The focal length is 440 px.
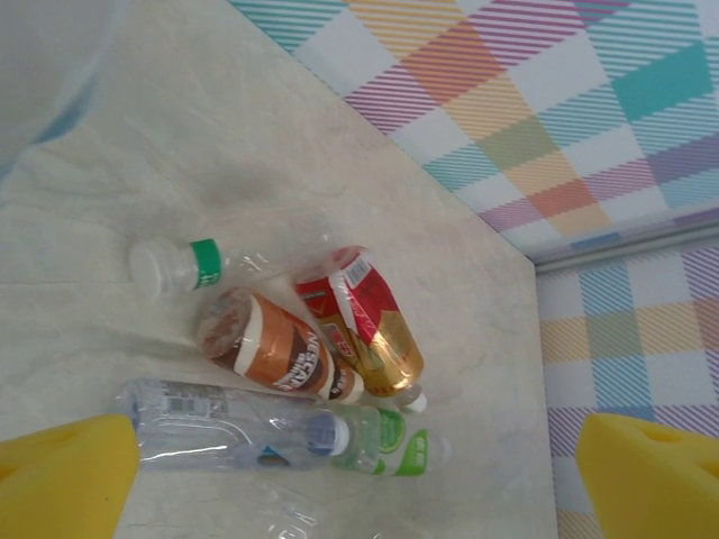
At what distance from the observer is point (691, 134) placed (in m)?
0.579

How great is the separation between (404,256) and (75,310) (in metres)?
0.382

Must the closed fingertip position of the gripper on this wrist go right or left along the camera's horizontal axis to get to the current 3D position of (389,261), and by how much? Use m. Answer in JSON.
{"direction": "right", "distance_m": 0.043}

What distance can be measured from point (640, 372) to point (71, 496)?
0.905 m

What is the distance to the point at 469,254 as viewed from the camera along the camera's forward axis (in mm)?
708

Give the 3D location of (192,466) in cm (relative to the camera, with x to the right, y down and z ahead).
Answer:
(-10.5, 12.8, 28.6)

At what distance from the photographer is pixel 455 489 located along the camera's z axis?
1.777 feet

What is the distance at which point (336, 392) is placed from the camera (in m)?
0.383

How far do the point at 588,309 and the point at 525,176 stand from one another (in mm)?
349

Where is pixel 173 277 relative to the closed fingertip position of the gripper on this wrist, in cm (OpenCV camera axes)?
(-11.7, -3.1, 19.2)

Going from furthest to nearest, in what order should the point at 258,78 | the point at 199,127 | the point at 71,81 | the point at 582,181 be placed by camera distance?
the point at 582,181 → the point at 258,78 → the point at 199,127 → the point at 71,81

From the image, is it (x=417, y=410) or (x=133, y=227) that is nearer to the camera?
(x=133, y=227)

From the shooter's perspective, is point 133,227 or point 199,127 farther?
point 199,127

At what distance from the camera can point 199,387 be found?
278 millimetres

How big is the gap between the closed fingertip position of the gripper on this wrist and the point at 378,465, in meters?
0.306

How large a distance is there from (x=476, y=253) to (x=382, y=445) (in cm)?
43.6

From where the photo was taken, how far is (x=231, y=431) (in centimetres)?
28.2

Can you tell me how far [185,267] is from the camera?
290mm

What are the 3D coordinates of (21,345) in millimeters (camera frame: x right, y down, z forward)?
(-191, 43, 251)

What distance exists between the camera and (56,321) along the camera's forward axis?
0.267 m

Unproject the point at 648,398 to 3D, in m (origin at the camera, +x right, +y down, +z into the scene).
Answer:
(0.509, 0.219, 0.752)

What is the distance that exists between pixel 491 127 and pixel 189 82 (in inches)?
15.47

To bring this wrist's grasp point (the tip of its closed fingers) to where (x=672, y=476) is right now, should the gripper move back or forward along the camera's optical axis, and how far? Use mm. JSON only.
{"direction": "back", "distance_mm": 25}

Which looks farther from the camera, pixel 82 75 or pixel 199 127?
pixel 199 127

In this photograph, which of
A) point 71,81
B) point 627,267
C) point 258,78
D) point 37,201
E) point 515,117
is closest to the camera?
point 37,201

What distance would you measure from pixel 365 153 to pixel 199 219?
0.264 meters

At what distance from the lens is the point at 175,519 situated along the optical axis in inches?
11.51
